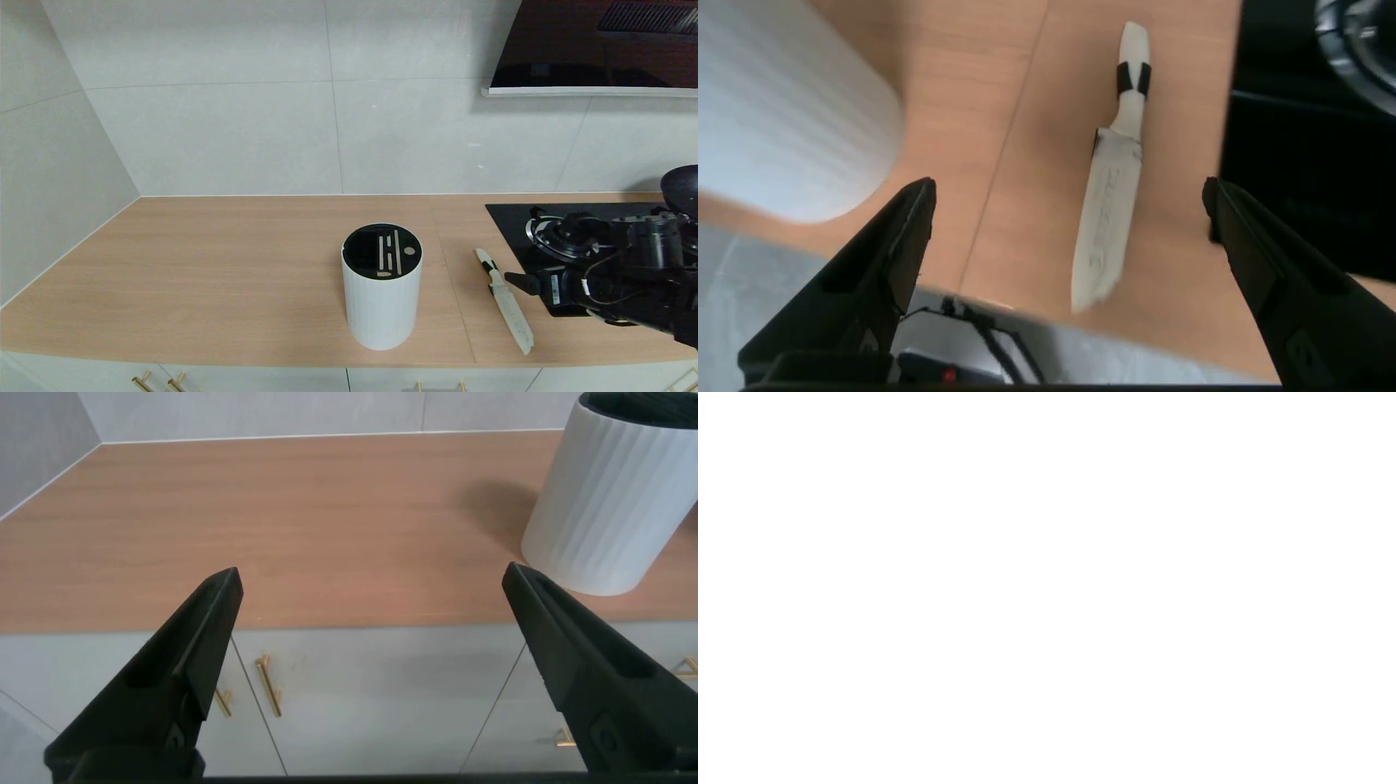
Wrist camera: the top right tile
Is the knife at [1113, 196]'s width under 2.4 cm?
No

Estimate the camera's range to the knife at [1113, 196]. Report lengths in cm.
Somewhere near 30.5 cm.

